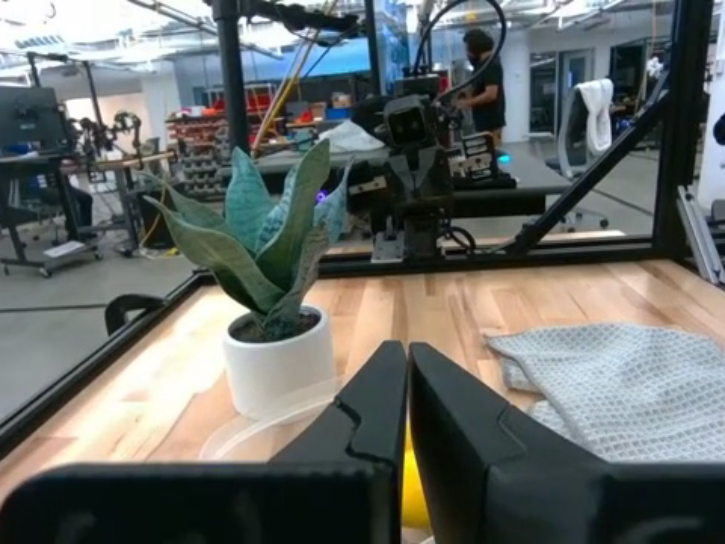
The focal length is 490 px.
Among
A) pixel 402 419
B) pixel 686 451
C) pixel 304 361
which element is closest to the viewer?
pixel 402 419

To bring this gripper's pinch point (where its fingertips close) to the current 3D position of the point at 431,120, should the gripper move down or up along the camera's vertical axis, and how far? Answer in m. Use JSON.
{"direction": "up", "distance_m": 0.192}

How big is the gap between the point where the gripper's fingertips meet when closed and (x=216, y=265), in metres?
0.29

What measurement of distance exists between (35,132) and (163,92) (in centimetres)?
128.5

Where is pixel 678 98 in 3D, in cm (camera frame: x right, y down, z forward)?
(41.8, -22.8, 64.4)

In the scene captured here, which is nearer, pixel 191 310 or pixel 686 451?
pixel 686 451

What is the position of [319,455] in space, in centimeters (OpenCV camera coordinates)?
(-0.5, 2.2, 5.9)

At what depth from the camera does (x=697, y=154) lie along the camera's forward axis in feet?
2.19

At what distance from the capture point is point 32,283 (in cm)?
335.7

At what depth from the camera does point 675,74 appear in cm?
63.6

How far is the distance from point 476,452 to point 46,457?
434mm

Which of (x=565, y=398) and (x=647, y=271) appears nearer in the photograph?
(x=565, y=398)

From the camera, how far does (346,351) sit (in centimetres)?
52.7

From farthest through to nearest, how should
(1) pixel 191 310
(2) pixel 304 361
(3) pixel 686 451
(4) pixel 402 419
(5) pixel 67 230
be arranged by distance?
1. (5) pixel 67 230
2. (1) pixel 191 310
3. (2) pixel 304 361
4. (3) pixel 686 451
5. (4) pixel 402 419

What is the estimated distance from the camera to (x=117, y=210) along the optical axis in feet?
12.94

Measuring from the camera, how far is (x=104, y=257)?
3.79m

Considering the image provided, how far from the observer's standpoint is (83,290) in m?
3.13

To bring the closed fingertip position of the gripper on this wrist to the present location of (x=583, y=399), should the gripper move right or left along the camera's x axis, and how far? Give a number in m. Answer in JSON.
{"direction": "right", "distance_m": 0.165}

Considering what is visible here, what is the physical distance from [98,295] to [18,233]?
5.464 feet

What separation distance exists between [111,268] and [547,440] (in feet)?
12.90

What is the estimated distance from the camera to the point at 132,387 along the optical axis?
47.4 centimetres

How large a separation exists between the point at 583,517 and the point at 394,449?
0.091ft

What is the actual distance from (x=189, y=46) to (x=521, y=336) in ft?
16.37

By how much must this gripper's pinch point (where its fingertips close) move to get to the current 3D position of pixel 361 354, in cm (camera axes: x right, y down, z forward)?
(-1.1, 6.7, 40.7)

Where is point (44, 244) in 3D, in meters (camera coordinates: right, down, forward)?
(-2.557, -0.225, 3.891)

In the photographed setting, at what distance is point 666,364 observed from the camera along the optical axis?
0.41 m

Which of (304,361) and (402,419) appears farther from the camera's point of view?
(304,361)
